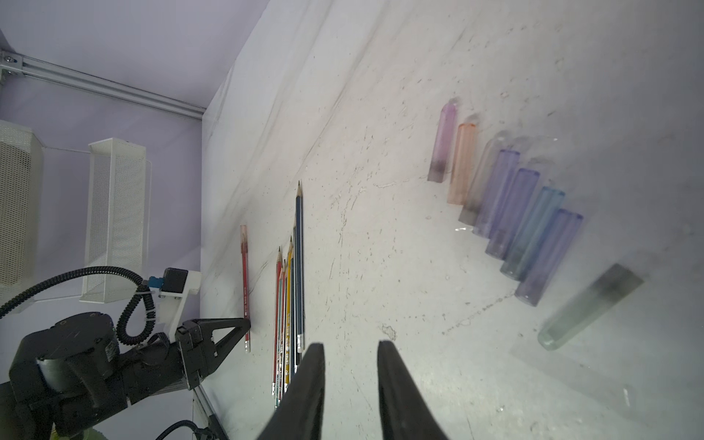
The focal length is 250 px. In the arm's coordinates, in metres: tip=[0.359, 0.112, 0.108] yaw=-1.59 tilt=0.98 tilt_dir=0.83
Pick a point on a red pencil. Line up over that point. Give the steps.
Red pencil: at (243, 226)
Going straight down, the gripper lands at: (459, 313)
Gap right in the image ≈ -0.390 m
Gap up in the image ≈ 0.069 m
Image right, in the arm's axes = (cos(yaw), sin(yaw)) = (cos(-1.59), sin(-1.59)) = (-0.019, -1.000)
Image up, in the arm's axes = (-sin(yaw), cos(yaw)) = (1.000, -0.019)
Move = gap right × image right + gap up × image up = -0.390 × (-0.019, -1.000) + 0.069 × (1.000, -0.019) = (0.076, 0.389) m
Goal = tip + move = (0.359, 0.112) + (0.076, 0.389) = (0.435, 0.501) m
Length of the move = √(0.076² + 0.389²) = 0.396 m
Already lined up (within 0.02 m)? 0.396 ≥ 0.02, so no
